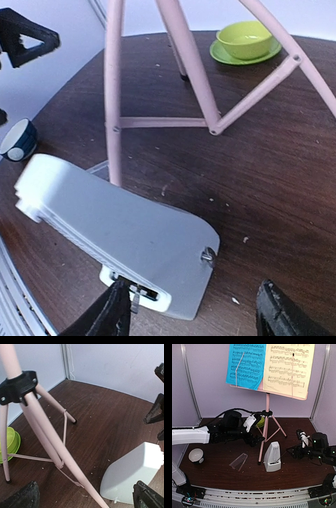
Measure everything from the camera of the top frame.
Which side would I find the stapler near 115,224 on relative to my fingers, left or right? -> Left.
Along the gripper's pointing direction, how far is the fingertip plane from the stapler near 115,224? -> 4.1cm.
